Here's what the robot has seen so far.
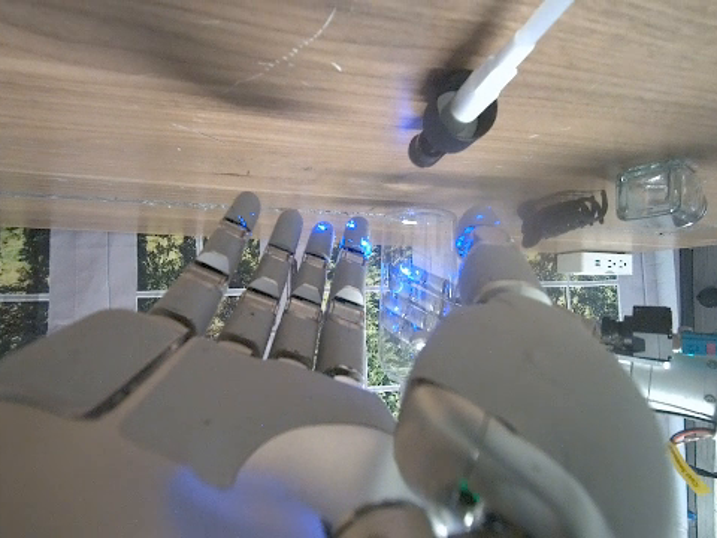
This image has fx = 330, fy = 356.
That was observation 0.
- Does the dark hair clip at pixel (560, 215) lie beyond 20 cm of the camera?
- Yep
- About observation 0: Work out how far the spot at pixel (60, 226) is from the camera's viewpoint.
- 55 cm
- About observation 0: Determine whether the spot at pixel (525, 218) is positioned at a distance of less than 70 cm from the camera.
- Yep
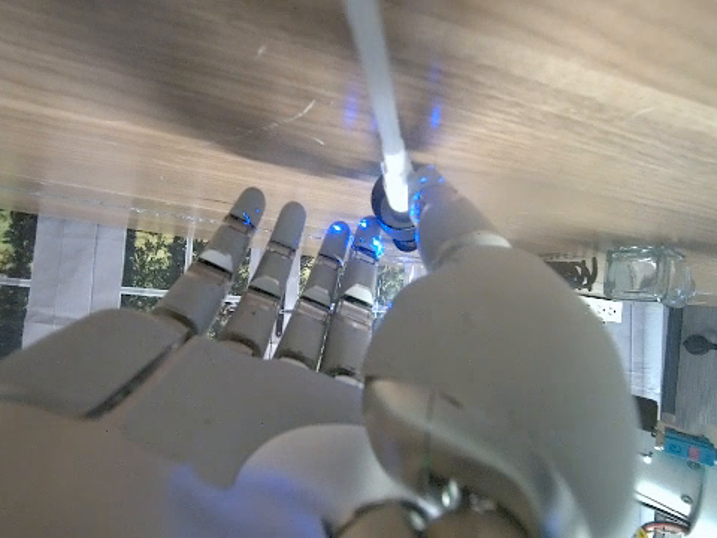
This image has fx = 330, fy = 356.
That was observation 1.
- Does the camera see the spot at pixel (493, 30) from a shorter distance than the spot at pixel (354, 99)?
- Yep
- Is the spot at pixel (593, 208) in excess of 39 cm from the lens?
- Nope
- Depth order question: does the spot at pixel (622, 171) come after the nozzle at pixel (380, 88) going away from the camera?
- Yep
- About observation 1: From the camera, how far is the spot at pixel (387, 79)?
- 10 cm
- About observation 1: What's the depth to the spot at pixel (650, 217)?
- 20 cm
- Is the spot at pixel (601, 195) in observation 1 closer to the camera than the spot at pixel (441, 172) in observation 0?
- Yep
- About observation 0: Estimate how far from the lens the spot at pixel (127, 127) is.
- 21 cm
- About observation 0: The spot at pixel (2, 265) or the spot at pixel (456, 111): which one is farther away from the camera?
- The spot at pixel (2, 265)
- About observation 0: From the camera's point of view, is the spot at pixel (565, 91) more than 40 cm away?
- Nope
